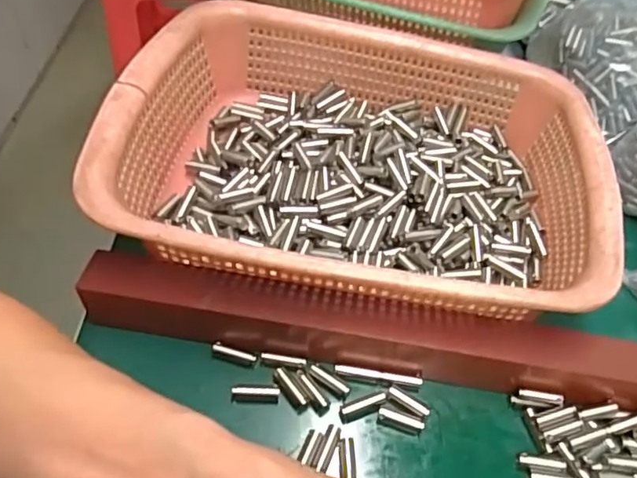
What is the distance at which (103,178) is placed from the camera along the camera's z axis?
29.8 cm

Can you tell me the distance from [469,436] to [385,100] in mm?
256

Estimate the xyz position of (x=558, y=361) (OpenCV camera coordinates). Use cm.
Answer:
(12.8, 6.5, 29.2)

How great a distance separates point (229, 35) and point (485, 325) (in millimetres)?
273

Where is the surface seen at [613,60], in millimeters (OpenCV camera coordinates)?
(227, -138, 407)

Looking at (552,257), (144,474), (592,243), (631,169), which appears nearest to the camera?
(144,474)

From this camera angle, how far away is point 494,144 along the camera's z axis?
0.426 metres

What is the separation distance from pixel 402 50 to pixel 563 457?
0.288m

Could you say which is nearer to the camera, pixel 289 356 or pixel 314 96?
pixel 289 356

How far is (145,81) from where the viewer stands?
1.152 feet

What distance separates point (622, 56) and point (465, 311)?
0.838 ft

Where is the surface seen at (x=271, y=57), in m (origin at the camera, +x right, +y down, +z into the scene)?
(-0.035, -0.136, 0.427)

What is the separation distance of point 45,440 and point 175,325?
93 mm

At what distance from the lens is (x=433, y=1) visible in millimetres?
407

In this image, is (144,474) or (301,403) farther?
(301,403)

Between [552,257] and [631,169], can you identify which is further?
[631,169]

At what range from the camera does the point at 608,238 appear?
0.980 ft

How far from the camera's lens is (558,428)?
295mm

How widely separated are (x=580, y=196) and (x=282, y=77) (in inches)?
9.31

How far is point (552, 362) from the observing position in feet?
0.953

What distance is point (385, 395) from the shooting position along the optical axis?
31.2cm

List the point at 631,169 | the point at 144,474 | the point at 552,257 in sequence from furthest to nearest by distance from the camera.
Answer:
the point at 631,169, the point at 552,257, the point at 144,474

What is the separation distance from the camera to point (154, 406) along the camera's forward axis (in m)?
0.249
